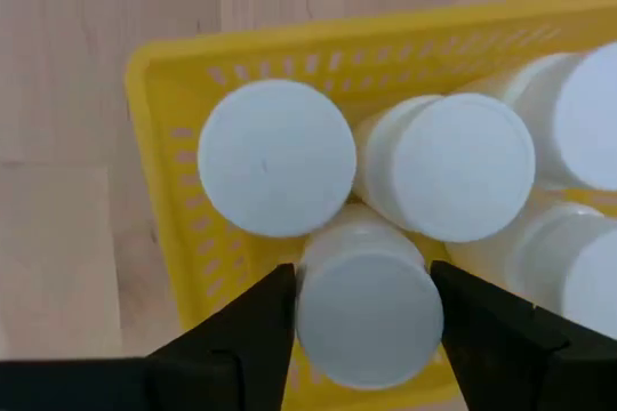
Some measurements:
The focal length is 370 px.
What offset, measured in the gripper's frame, separates the fingertips from the yellow basket at x=176, y=194?
(A) 53 millimetres to the left, 23 millimetres up and 3 millimetres forward (B) 53 millimetres to the right, 23 millimetres down and 3 millimetres forward (C) 53 millimetres to the left, 23 millimetres down and 3 millimetres forward (D) 53 millimetres to the right, 23 millimetres up and 3 millimetres forward
Answer: A
